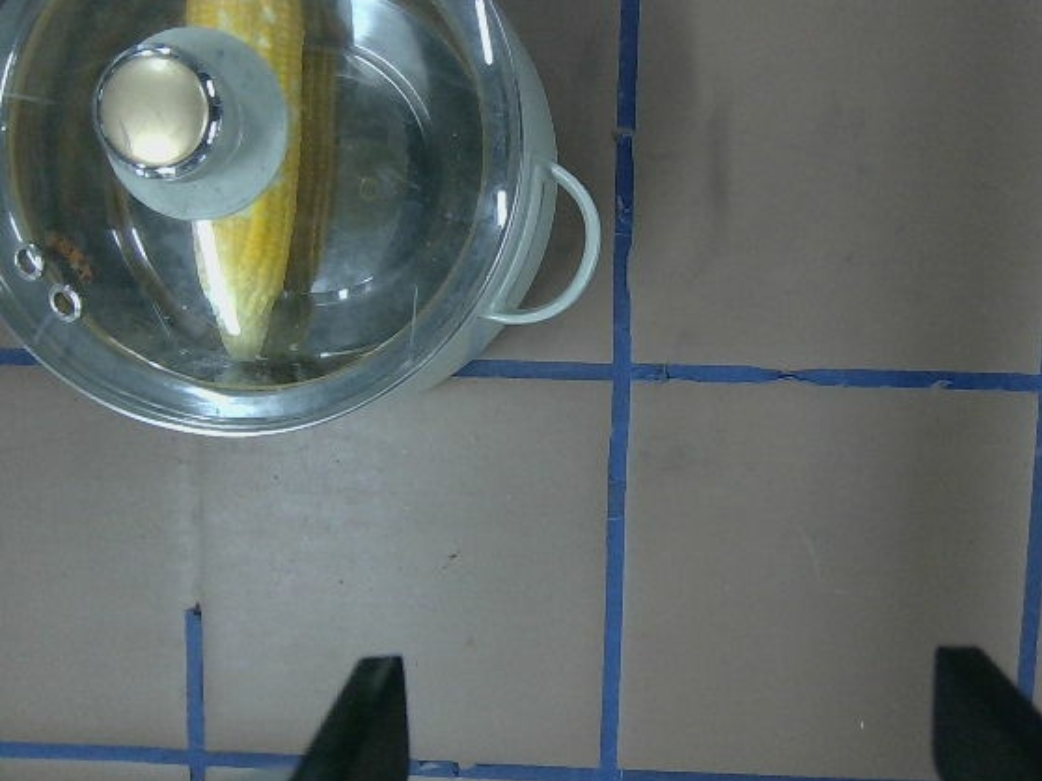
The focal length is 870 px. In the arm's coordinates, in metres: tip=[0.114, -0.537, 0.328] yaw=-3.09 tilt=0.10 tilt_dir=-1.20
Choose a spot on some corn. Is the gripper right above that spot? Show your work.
Corn: at (243, 250)
Spot straight below the gripper: (642, 450)
Offset right in the image: about -0.185 m
Offset up in the image: about 0.107 m
Image right, in the arm's axes = (cos(yaw), sin(yaw)) = (cos(-3.09), sin(-3.09)) = (-0.999, -0.052)
Image up, in the arm's axes = (-sin(yaw), cos(yaw)) = (0.052, -0.999)
Move = offset right * image right + offset up * image up = -0.185 * (-0.999, -0.052) + 0.107 * (0.052, -0.999) = (0.190, -0.097) m
Goal = tip + move = (0.114, -0.537) + (0.190, -0.097) = (0.304, -0.634) m
Length of the move = sqrt(0.190^2 + (-0.097)^2) = 0.213 m
Lined up (within 0.02 m)? 0.213 >= 0.02, so no
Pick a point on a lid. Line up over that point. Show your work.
Lid: at (263, 170)
Spot straight below the gripper: (642, 450)
Offset right in the image: about -0.139 m
Offset up in the image: about 0.126 m
Image right, in the arm's axes = (cos(yaw), sin(yaw)) = (cos(-3.09), sin(-3.09)) = (-0.999, -0.052)
Image up, in the arm's axes = (-sin(yaw), cos(yaw)) = (0.052, -0.999)
Move = offset right * image right + offset up * image up = -0.139 * (-0.999, -0.052) + 0.126 * (0.052, -0.999) = (0.145, -0.119) m
Goal = tip + move = (0.114, -0.537) + (0.145, -0.119) = (0.259, -0.656) m
Length of the move = sqrt(0.145^2 + (-0.119)^2) = 0.188 m
Already lined up (within 0.02 m)? 0.188 >= 0.02, so no
